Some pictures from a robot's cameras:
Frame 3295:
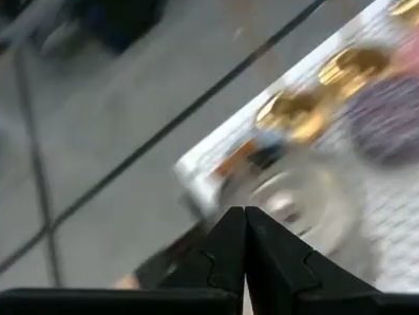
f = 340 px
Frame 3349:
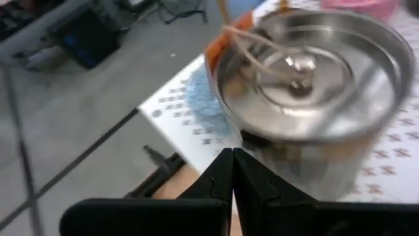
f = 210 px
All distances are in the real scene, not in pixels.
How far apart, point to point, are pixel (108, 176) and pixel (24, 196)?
about 0.748 m
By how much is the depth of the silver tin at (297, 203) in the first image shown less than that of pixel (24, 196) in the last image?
1.369 m
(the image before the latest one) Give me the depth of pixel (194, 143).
about 1.837 m
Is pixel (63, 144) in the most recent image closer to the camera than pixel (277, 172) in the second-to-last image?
no
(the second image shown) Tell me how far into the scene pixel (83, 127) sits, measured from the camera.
about 1.876 m
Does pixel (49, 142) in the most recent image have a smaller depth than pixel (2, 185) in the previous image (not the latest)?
yes
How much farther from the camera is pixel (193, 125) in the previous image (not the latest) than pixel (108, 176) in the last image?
0.420 m
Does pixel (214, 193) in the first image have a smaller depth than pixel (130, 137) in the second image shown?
yes
